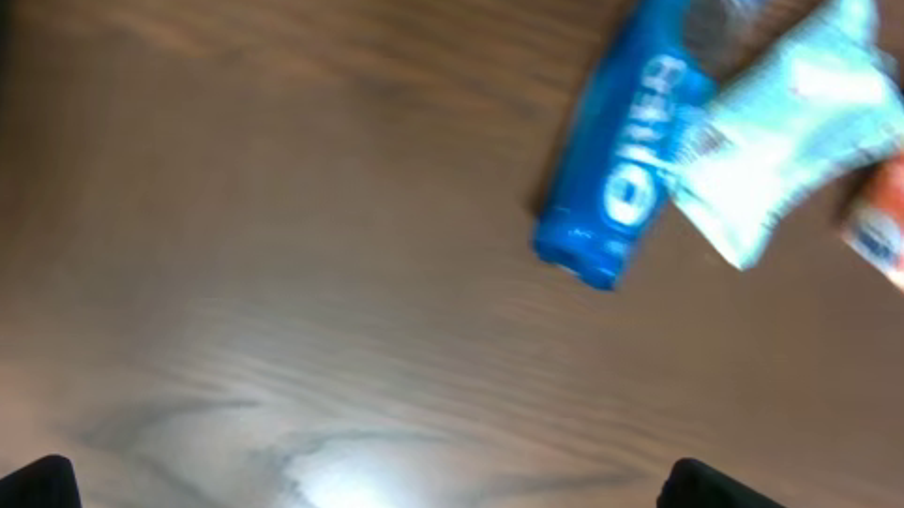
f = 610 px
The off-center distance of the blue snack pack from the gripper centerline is 14.2 cm right.
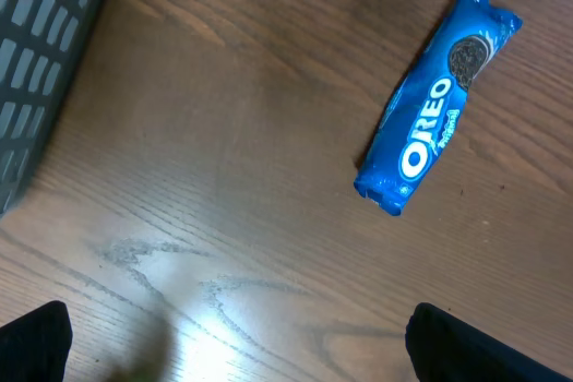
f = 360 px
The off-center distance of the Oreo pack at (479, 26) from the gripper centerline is 19.8 cm right.
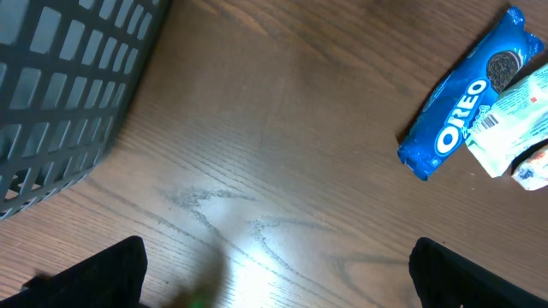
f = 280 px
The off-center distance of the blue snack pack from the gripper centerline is 19.8 cm right.
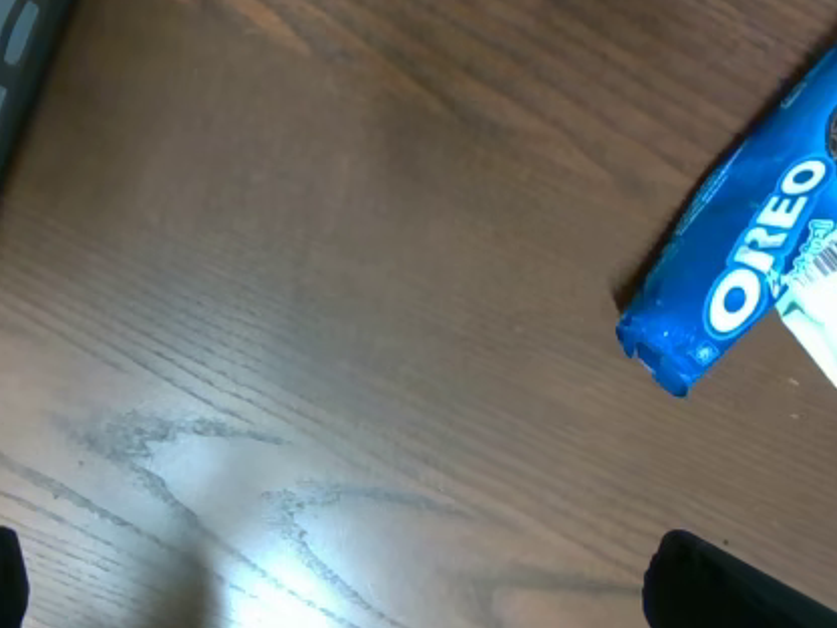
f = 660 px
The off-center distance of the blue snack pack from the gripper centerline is 20.2 cm right.
